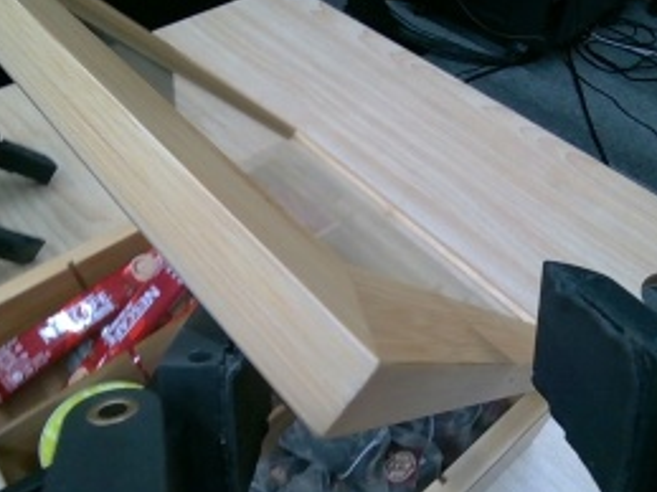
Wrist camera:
Query: Compared with pixel x=574, y=338, is pixel x=62, y=249 farther from the camera? Return a boolean.
Result: True
Query: Would you say pixel x=625, y=51 lies more than 1100 millimeters from where the camera is? Return a boolean.
Result: True
Query: Find the distance between pixel x=574, y=338 and pixel x=592, y=100. Measure in millimeters.
Result: Somewhere around 1735 millimeters.
Query: What's the length of the vector from pixel x=79, y=343 to pixel x=62, y=249 in millimeters?
Result: ~126 millimeters
Query: Which has the larger depth value, pixel x=79, y=343 or pixel x=239, y=490?
Result: Pixel x=79, y=343 is deeper.
